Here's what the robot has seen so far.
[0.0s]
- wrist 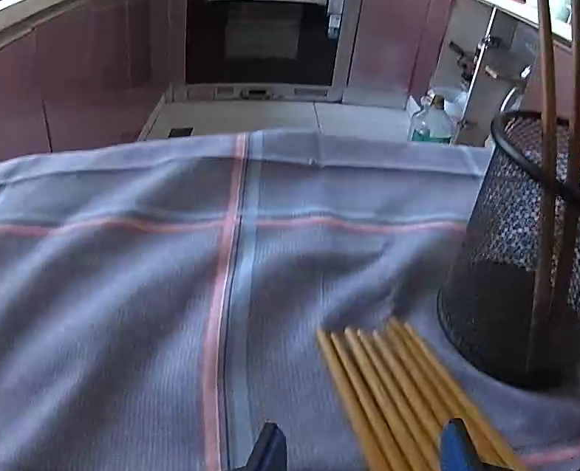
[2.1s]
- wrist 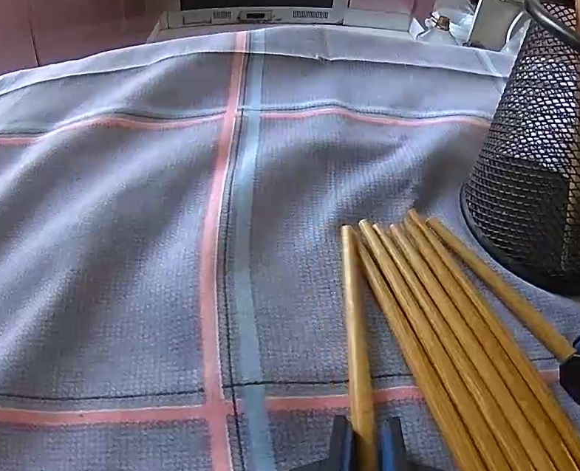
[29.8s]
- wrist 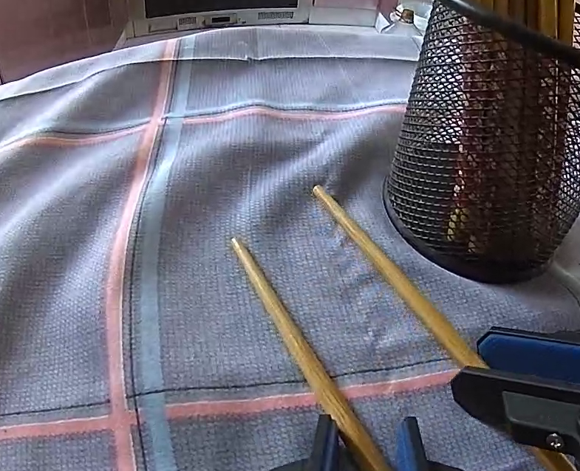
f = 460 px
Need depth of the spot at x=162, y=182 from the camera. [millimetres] Approx. 186 millimeters.
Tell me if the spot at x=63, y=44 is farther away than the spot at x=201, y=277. Yep.
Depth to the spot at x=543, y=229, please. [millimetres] Approx. 146 millimeters.
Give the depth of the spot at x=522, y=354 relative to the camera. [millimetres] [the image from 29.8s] Approx. 125 millimeters.
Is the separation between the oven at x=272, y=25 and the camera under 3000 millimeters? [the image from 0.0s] Yep.
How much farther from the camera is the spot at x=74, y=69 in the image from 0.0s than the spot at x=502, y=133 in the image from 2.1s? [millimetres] 867 millimeters.
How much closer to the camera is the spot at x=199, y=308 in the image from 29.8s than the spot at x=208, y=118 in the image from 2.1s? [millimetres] 74 millimeters.
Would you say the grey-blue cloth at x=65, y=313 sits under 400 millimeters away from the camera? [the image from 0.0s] Yep.
